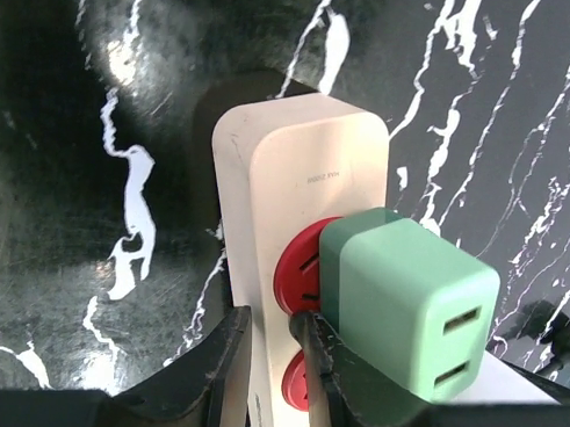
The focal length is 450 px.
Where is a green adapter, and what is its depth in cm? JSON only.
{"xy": [409, 299], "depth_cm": 10.4}
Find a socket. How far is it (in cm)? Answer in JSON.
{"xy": [300, 160], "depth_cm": 12.0}
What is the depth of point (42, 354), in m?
0.148
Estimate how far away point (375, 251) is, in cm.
11.6
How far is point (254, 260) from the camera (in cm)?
13.1
